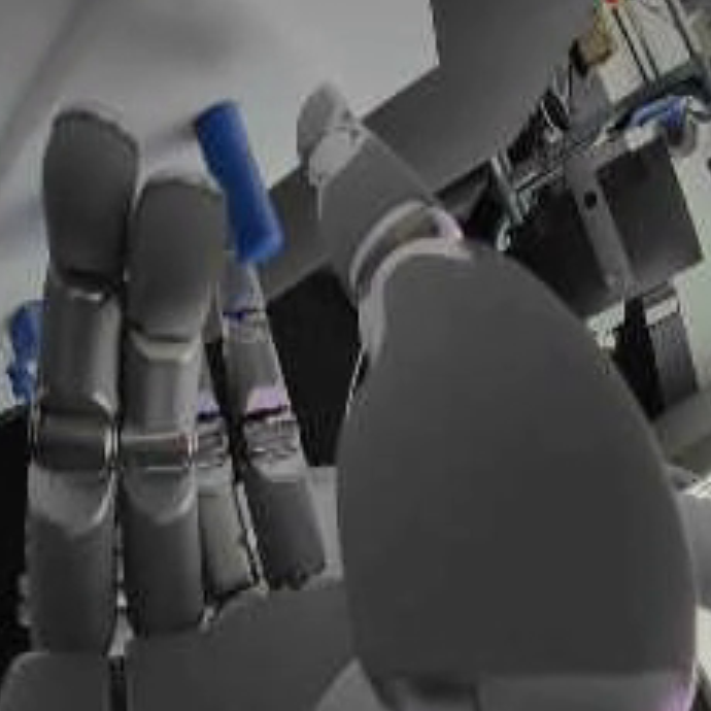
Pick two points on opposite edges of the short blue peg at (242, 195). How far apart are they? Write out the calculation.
Physical size ≈ 4.6 cm
Opposite edges: (212, 107), (265, 262)
Size in the image = √((265 − 212)² + (262 − 107)²) = 164 px
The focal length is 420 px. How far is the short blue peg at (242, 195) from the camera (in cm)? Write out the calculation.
Distance from the camera = focal length × physical size ÷ size in the image = 420 × 4.6 ÷ 164 = 11.8 cm
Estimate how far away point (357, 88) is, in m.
0.178
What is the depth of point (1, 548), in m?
0.544
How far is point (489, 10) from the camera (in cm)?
16.8
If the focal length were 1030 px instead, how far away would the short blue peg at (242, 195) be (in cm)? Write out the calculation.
Distance from the camera = focal length × physical size ÷ size in the image = 1030 × 4.6 ÷ 164 = 28.9 cm
